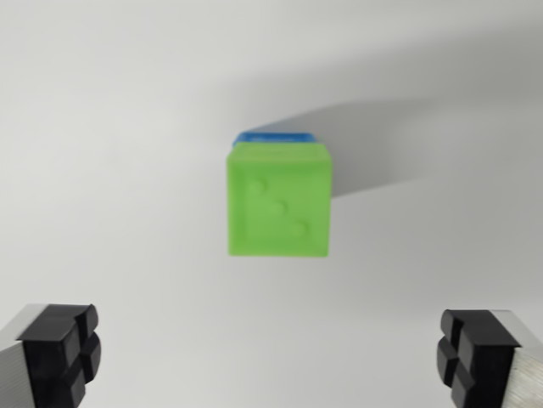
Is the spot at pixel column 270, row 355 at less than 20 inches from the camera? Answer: Yes
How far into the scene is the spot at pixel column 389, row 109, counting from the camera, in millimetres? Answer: 308
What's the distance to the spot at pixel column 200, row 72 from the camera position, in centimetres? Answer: 30.1
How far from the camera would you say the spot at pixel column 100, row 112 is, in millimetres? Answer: 309
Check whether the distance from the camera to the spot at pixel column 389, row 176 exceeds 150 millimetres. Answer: Yes
